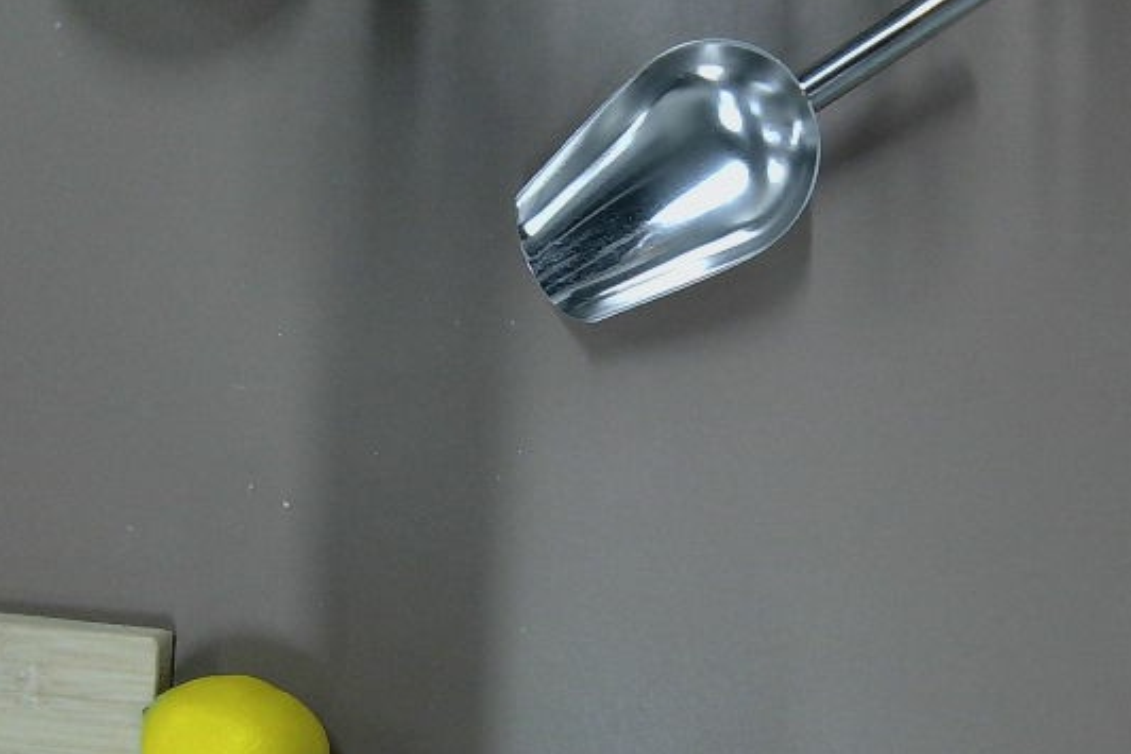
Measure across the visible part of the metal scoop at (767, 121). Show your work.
Real span ~ 8.2 cm
Endpoints: (696, 40), (818, 179)
Span in the image = sqrt((818 - 696)**2 + (179 - 40)**2) = 185 px
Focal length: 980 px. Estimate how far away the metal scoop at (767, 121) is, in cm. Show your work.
Distance = focal length * real span / span in the image = 980 * 8.2 / 185 = 43.4 cm
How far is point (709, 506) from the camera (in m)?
0.476
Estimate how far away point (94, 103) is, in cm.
48.5
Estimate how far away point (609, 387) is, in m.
0.477
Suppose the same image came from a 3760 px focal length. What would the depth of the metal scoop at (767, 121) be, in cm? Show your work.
Distance = focal length * real span / span in the image = 3760 * 8.2 / 185 = 166.7 cm
